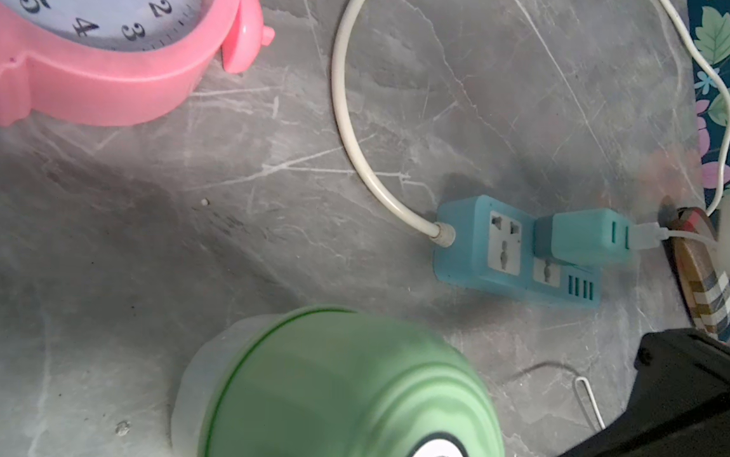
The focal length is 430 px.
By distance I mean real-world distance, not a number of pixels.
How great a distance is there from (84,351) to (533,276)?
26.1 cm

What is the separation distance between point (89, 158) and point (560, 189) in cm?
35.7

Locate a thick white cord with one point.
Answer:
[335,76]

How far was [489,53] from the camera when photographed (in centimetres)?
34.2

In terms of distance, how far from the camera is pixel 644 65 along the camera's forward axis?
0.537 m

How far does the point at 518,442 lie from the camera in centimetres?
30.8

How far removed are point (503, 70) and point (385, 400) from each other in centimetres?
31.3

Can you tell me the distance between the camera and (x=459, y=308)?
28.6 cm

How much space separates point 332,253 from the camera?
0.228m

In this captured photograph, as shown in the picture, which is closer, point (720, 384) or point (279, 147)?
point (720, 384)

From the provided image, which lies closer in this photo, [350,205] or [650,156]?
[350,205]

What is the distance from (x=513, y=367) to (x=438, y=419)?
0.232 m

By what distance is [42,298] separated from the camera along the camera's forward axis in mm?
148

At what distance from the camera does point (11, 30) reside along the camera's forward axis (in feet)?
0.399

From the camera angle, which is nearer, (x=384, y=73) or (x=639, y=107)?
(x=384, y=73)

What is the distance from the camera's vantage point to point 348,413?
9.5cm

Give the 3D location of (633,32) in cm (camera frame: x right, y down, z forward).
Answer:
(30.6, -20.6, 52.6)

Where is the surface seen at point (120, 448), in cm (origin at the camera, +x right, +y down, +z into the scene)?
(-9.5, 8.0, 15.4)
